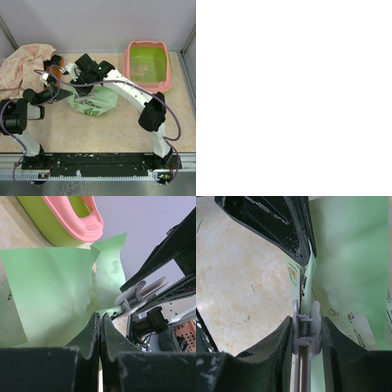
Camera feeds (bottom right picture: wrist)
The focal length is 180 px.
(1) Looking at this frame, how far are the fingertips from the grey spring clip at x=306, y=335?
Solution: 13 mm
